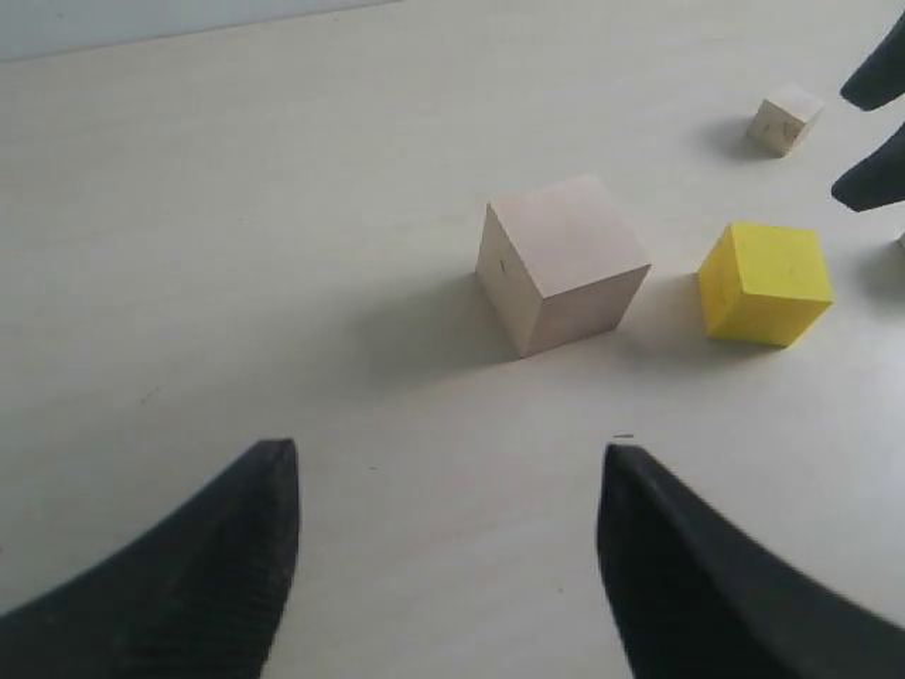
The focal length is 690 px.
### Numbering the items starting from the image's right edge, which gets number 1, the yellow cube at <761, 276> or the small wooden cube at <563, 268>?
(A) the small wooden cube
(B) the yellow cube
B

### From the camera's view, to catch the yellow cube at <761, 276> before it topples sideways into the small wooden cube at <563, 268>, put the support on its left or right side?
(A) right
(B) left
B

